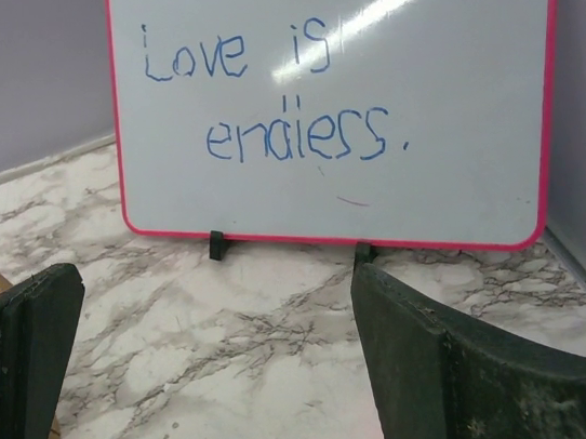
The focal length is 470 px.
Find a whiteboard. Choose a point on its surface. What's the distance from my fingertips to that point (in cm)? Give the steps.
Where the fingertips would meet: at (214, 274), depth ≈ 14.9 cm
Whiteboard: at (331, 77), depth ≈ 42.7 cm
Forward = object depth - fingertip depth = 42.7 - 14.9 = 27.8 cm
Right of the fingertips ≈ 9.7 cm
Down from the fingertips ≈ -14.4 cm
Distance = √(forward² + right² + down²) = √(27.8² + 9.7² + (-14.4)²) = 32.8 cm
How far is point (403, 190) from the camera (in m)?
0.417
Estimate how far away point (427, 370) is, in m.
0.091
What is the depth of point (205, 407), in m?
0.418
